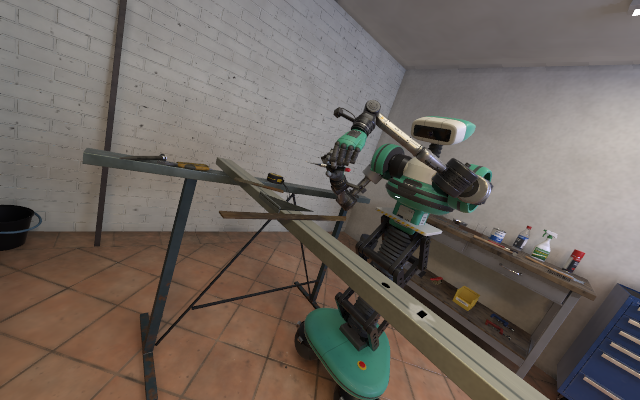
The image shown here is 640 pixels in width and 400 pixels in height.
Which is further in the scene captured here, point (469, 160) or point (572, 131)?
point (469, 160)

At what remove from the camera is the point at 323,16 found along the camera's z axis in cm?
223.9

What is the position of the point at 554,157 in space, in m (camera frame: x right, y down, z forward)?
(2.148, -0.389, 2.057)

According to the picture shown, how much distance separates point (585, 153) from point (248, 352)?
3.038 meters

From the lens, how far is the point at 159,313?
1.066 metres

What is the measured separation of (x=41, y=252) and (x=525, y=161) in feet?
13.011

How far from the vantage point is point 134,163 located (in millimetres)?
808

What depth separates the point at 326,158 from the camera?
0.725 m

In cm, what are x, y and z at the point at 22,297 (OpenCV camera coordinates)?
(-155.0, 50.8, 117.0)

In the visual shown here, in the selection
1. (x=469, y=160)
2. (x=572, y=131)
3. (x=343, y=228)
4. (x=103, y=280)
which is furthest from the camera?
(x=343, y=228)

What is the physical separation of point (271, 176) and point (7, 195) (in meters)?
1.831

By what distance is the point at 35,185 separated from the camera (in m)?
1.532

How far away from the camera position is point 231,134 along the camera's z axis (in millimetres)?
2150

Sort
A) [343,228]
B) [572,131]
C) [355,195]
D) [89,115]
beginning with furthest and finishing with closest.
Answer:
[343,228] → [572,131] → [89,115] → [355,195]

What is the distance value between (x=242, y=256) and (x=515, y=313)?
8.805 feet

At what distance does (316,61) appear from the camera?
7.786ft

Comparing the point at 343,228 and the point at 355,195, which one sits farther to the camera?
the point at 343,228

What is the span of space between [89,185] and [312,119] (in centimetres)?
206.4

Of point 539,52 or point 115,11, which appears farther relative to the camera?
point 539,52

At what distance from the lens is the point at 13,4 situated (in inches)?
48.48

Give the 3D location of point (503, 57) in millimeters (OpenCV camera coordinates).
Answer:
(1821, -1414, 2229)

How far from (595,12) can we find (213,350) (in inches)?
124.69

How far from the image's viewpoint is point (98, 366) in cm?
100.3
